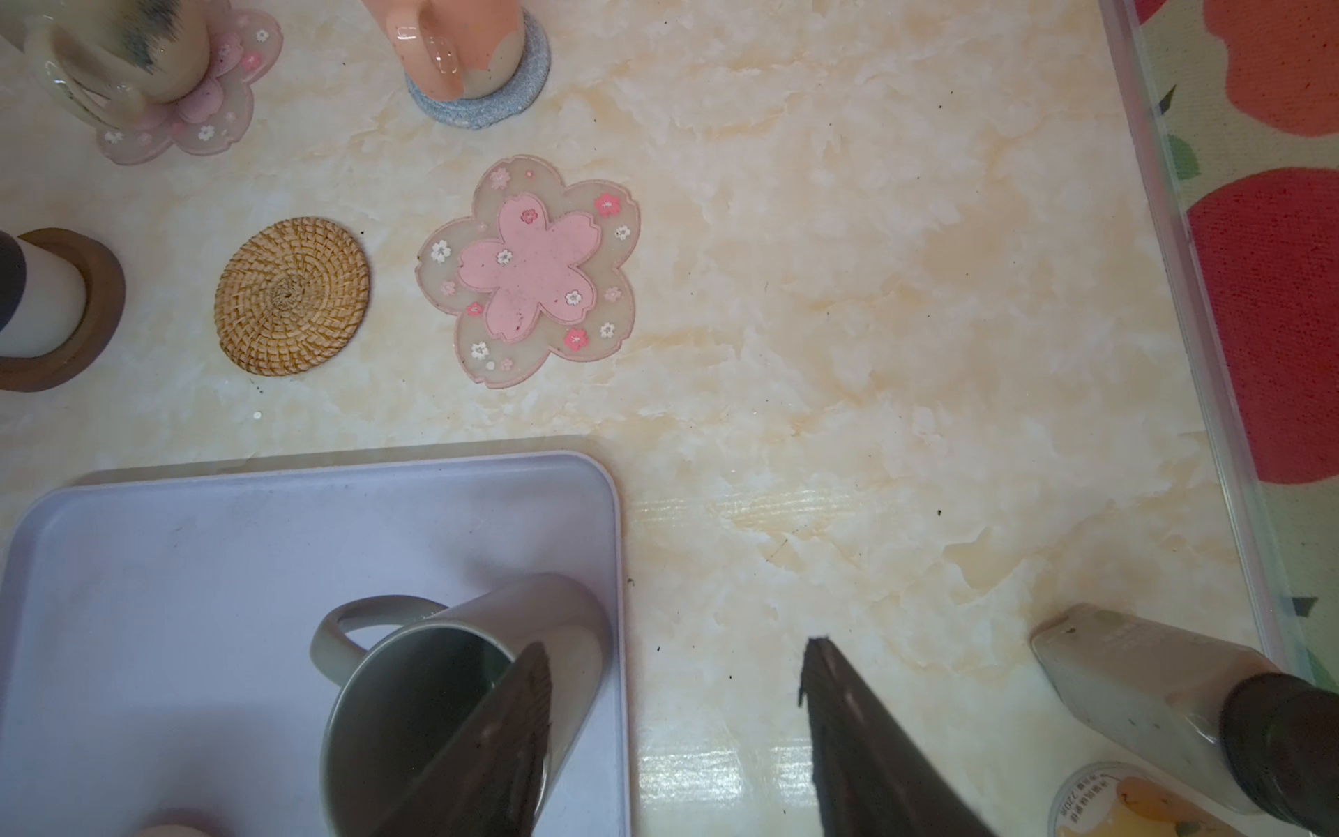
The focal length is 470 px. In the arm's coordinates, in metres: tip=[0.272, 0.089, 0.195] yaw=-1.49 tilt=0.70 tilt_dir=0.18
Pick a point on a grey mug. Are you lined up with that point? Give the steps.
Grey mug: at (434, 674)
Spot straight below the gripper: (697, 568)
Gap right in the picture ≈ -0.118 m
Gap up in the picture ≈ -0.038 m
Picture right, in the arm's axes = (cos(yaw), sin(yaw)) = (cos(-1.49), sin(-1.49)) = (0.081, -0.997)
Picture up, in the arm's axes = (-sin(yaw), cos(yaw)) = (0.997, 0.081)
Move = gap right × picture right + gap up × picture up = -0.118 × (0.081, -0.997) + (-0.038) × (0.997, 0.081) = (-0.047, 0.115) m
Target = tip + move = (0.272, 0.089) + (-0.047, 0.115) = (0.225, 0.204) m
Length of the move = √((-0.047)² + 0.115²) = 0.124 m
Lined up (within 0.02 m)? 0.124 ≥ 0.02, so no
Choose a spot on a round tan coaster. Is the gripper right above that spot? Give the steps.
Round tan coaster: at (291, 295)
Spot straight below the gripper: (697, 568)
Gap right in the picture ≈ -0.276 m
Gap up in the picture ≈ 0.166 m
Picture right, in the arm's axes = (cos(yaw), sin(yaw)) = (cos(-1.49), sin(-1.49)) = (0.081, -0.997)
Picture up, in the arm's axes = (-sin(yaw), cos(yaw)) = (0.997, 0.081)
Move = gap right × picture right + gap up × picture up = -0.276 × (0.081, -0.997) + 0.166 × (0.997, 0.081) = (0.143, 0.289) m
Target = tip + move = (0.272, 0.089) + (0.143, 0.289) = (0.415, 0.378) m
Length of the move = √(0.143² + 0.289²) = 0.322 m
Lined up (within 0.02 m)? 0.322 ≥ 0.02, so no
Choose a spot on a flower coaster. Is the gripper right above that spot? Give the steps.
Flower coaster: at (532, 280)
Spot straight below the gripper: (697, 568)
Gap right in the picture ≈ -0.108 m
Gap up in the picture ≈ 0.172 m
Picture right, in the arm's axes = (cos(yaw), sin(yaw)) = (cos(-1.49), sin(-1.49)) = (0.081, -0.997)
Picture up, in the arm's axes = (-sin(yaw), cos(yaw)) = (0.997, 0.081)
Move = gap right × picture right + gap up × picture up = -0.108 × (0.081, -0.997) + 0.172 × (0.997, 0.081) = (0.163, 0.122) m
Target = tip + move = (0.272, 0.089) + (0.163, 0.122) = (0.435, 0.211) m
Length of the move = √(0.163² + 0.122²) = 0.204 m
Lined up (within 0.02 m)? 0.204 ≥ 0.02, so no
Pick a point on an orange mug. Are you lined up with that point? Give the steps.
Orange mug: at (448, 51)
Spot straight below the gripper: (697, 568)
Gap right in the picture ≈ -0.142 m
Gap up in the picture ≈ 0.278 m
Picture right, in the arm's axes = (cos(yaw), sin(yaw)) = (cos(-1.49), sin(-1.49)) = (0.081, -0.997)
Picture up, in the arm's axes = (-sin(yaw), cos(yaw)) = (0.997, 0.081)
Move = gap right × picture right + gap up × picture up = -0.142 × (0.081, -0.997) + 0.278 × (0.997, 0.081) = (0.266, 0.164) m
Target = tip + move = (0.272, 0.089) + (0.266, 0.164) = (0.538, 0.253) m
Length of the move = √(0.266² + 0.164²) = 0.312 m
Lined up (within 0.02 m)? 0.312 ≥ 0.02, so no
